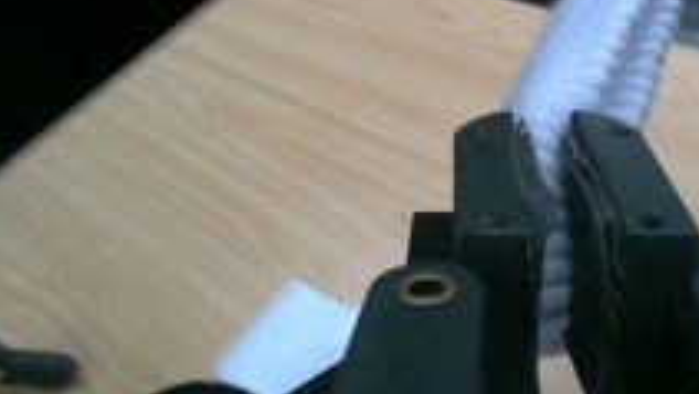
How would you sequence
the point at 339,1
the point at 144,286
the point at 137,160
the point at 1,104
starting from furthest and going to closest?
1. the point at 1,104
2. the point at 339,1
3. the point at 137,160
4. the point at 144,286

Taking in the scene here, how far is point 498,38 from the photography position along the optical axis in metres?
0.54

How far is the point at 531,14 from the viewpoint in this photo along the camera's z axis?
542 millimetres

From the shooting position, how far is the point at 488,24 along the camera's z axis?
550mm

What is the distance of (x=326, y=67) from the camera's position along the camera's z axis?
1.904ft

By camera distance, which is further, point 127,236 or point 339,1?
point 339,1

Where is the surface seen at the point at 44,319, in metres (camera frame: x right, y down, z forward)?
(-0.191, 0.077, 0.512)

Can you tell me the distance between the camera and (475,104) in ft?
1.64

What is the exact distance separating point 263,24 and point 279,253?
0.829 feet

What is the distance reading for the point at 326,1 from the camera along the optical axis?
0.64 meters

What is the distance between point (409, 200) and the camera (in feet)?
1.53

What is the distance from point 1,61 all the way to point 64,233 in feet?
1.78

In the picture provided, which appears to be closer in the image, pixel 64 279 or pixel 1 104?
pixel 64 279

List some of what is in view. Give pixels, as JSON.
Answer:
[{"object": "ribbed sock", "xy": [614, 34]}]

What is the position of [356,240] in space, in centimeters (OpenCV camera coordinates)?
(0.6, 2.6, 46.3)

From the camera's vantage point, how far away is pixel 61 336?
49.9 centimetres

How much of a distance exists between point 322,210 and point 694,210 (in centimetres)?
23.4

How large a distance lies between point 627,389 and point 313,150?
0.46m
